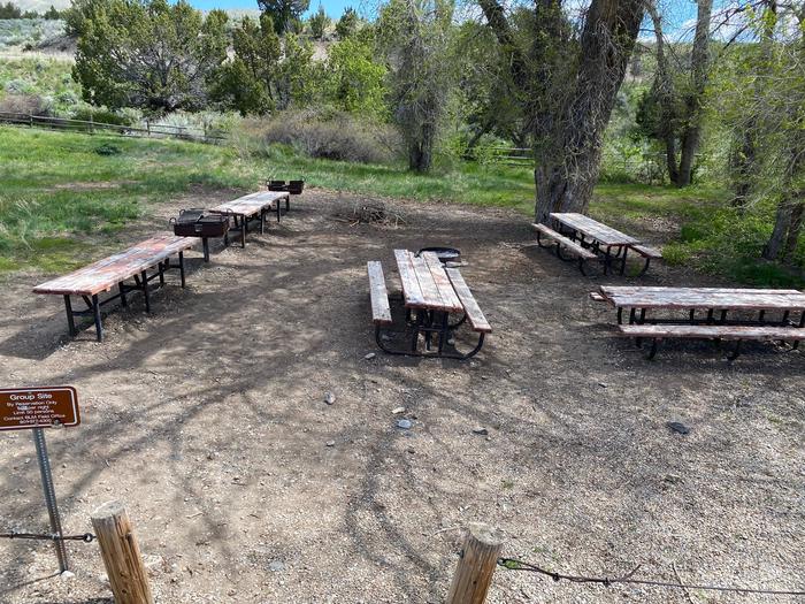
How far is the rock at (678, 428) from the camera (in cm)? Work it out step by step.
Opposite edges: (666, 424), (690, 431)
Actual size ≈ 18.1 cm
Size in pixels = sqrt((690 - 666)^2 + (431 - 424)^2) = 25 px
Focal length ≈ 580 px
Distance = focal length * actual size / size in pixels = 580 * 18.1 / 25 = 419.9 cm
